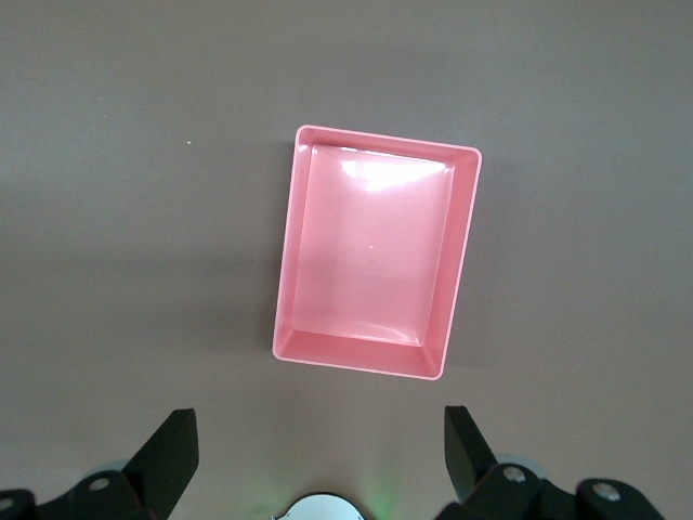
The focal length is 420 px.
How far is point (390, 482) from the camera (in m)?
0.727
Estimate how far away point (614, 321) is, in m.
0.670
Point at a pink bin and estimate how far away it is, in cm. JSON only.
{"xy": [379, 217], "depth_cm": 65.0}
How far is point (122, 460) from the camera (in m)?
0.732
